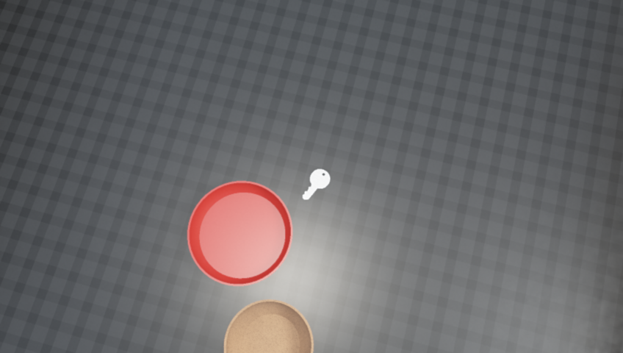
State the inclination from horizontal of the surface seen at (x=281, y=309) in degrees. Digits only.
58
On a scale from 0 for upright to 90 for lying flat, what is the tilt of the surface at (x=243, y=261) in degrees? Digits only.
90
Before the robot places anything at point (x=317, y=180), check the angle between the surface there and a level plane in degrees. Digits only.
0
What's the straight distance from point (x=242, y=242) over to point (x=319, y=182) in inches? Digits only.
4.4
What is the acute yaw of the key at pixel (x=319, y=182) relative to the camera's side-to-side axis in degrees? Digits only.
60
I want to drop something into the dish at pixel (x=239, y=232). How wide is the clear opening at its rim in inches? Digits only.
4.5
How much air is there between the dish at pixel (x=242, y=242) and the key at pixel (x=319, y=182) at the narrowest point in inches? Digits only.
1.0
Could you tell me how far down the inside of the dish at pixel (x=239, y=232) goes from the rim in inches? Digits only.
0.7
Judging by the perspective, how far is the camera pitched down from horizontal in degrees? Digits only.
76
